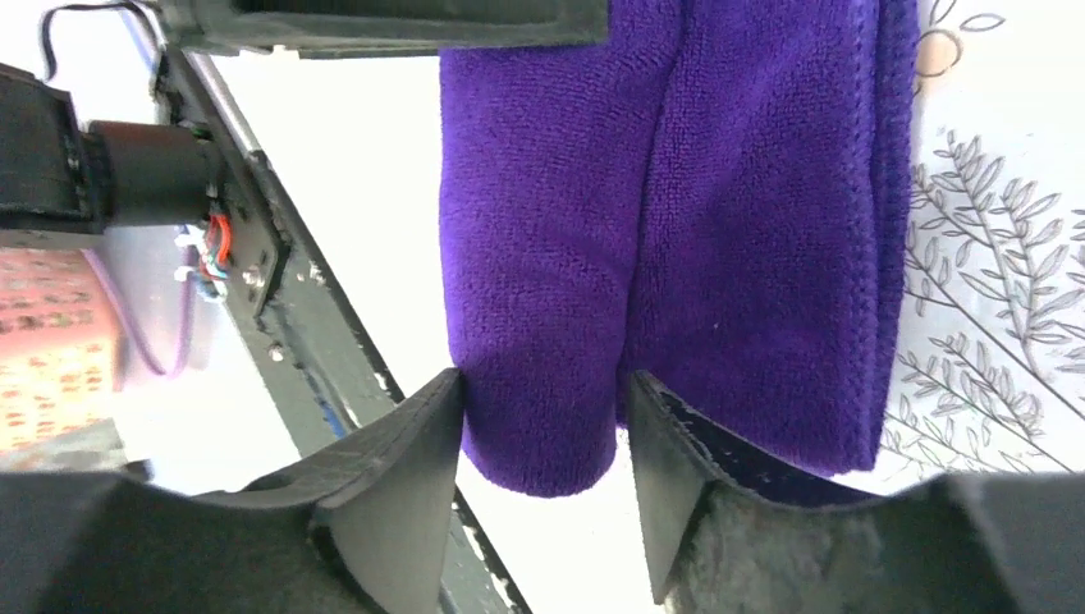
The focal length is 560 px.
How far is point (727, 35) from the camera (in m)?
0.13
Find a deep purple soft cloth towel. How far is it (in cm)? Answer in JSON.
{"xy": [676, 179], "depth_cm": 14.2}
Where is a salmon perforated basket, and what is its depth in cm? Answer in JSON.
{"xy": [58, 319], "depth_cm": 57.2}
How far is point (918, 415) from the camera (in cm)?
13.2
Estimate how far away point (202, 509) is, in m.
0.04
